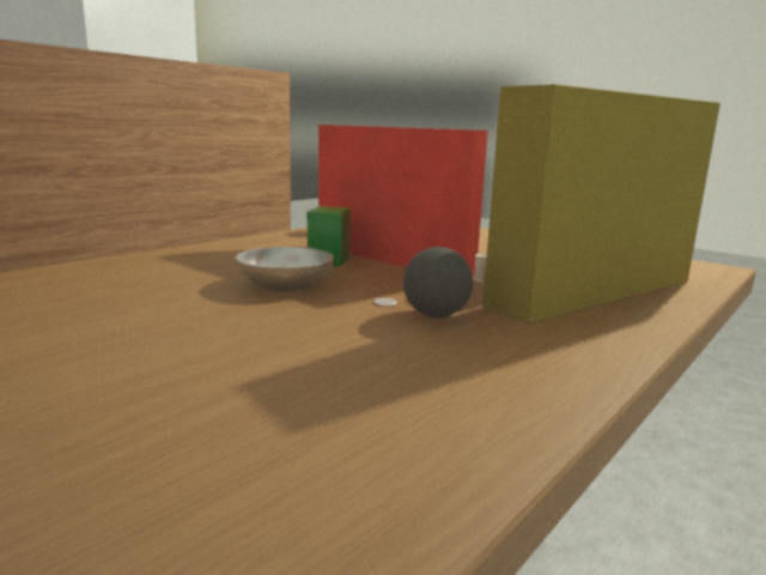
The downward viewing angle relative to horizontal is 16 degrees.
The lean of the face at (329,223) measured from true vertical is 0 degrees.
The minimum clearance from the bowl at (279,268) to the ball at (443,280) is 3 inches.
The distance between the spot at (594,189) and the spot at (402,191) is 8 inches.
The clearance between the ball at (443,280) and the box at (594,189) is 1 inch.
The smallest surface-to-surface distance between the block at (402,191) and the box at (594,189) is 3 inches.
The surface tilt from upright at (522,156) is 0 degrees.
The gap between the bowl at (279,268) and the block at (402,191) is 4 inches.
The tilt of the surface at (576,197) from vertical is 0 degrees.
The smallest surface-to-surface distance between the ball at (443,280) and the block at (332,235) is 6 inches.
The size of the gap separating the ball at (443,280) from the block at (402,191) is 4 inches.
